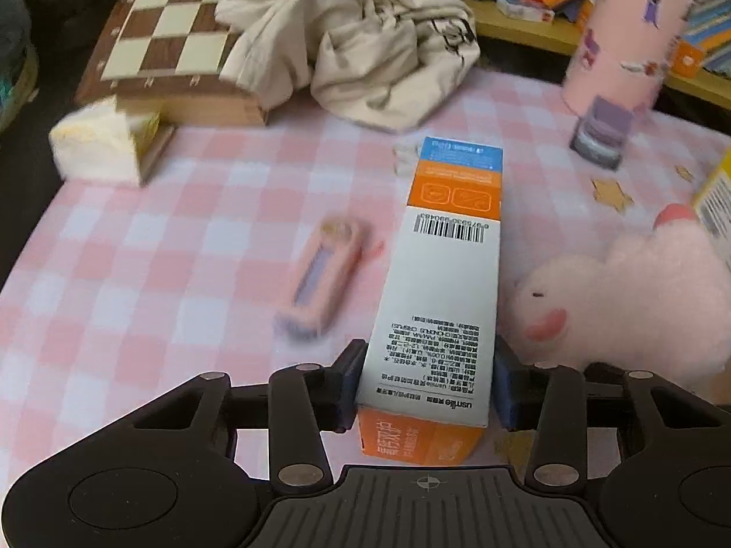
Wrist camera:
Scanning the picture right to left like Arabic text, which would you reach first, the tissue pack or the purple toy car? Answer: The purple toy car
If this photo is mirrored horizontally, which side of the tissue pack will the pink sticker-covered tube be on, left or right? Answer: Left
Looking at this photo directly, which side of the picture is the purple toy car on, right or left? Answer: Right
